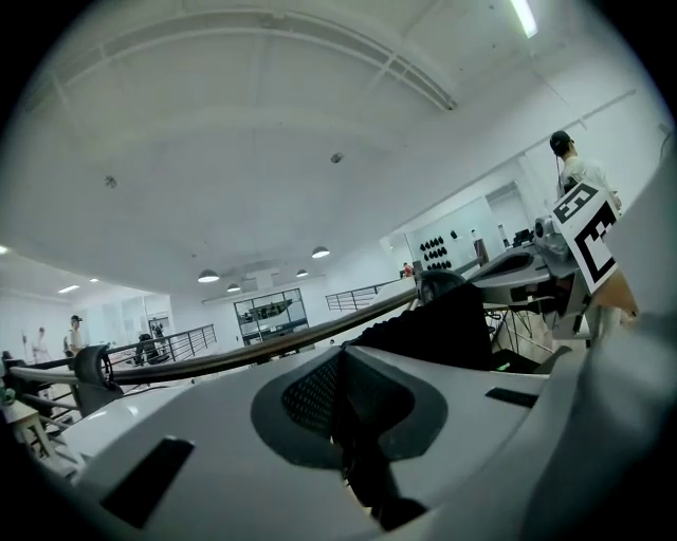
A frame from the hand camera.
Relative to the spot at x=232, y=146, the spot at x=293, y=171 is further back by 0.90 metres.
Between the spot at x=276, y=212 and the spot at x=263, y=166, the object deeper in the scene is the spot at x=276, y=212.
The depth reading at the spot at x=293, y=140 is 2.01 metres.
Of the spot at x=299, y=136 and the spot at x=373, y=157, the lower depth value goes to the spot at x=299, y=136.
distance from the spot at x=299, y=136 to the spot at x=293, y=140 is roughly 0.11 metres
